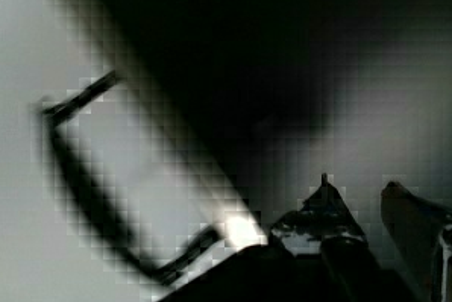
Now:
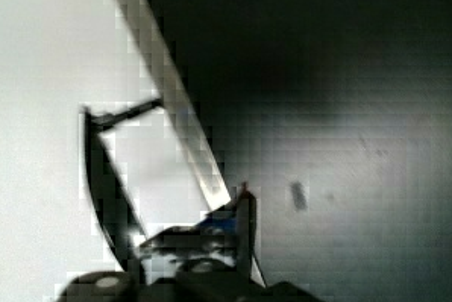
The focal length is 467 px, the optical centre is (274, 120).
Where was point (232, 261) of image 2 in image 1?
on the gripper
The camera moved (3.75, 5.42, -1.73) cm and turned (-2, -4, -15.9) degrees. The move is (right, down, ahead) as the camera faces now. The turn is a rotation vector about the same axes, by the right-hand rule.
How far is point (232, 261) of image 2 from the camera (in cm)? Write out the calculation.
Same point in image 1: it moves with the camera, so can't triangulate
Depth by eye ~ 10.9 cm
